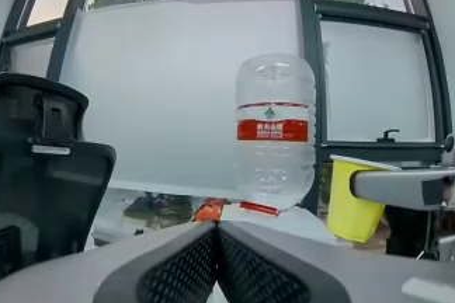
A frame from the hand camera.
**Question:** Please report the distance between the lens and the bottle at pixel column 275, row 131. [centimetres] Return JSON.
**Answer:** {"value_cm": 51}

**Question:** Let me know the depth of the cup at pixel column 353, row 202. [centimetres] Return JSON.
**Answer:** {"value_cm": 18}

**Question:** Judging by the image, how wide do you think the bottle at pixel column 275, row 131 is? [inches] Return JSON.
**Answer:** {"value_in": 8}

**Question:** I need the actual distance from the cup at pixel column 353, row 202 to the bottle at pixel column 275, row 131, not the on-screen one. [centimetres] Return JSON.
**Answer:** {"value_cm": 34}

